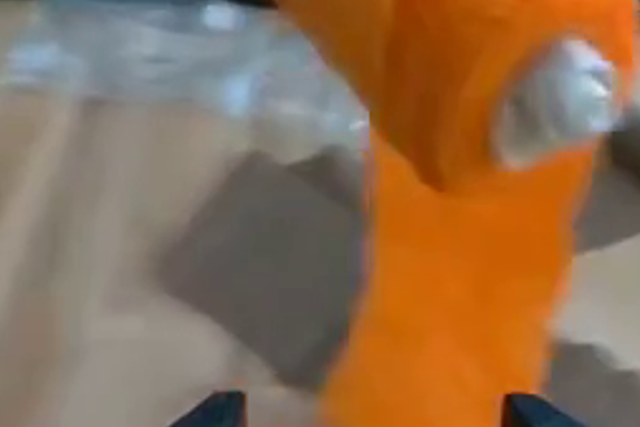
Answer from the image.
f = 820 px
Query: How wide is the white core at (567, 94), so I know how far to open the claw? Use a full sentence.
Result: The width of the white core at (567, 94) is 1.5 cm.
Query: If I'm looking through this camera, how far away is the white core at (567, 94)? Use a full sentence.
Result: The z-distance from the camera to the white core at (567, 94) is 9.4 cm.
